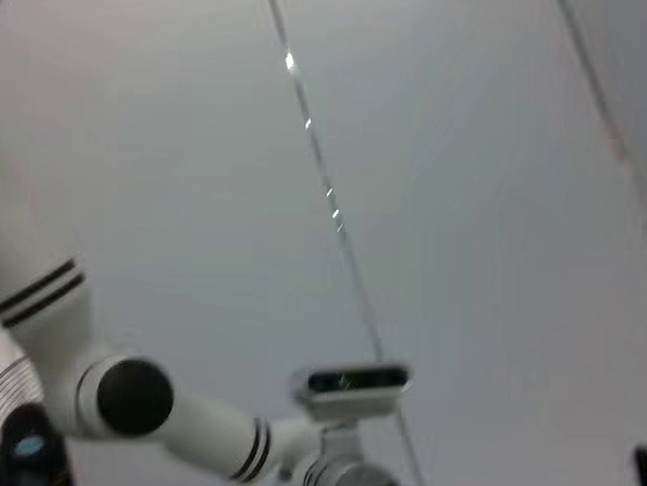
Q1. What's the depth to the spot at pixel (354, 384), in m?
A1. 0.588

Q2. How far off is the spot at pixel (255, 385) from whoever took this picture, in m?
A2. 0.851

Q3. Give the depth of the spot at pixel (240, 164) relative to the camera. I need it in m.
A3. 0.892

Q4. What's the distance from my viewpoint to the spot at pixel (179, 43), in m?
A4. 0.906

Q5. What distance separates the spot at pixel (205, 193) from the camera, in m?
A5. 0.880

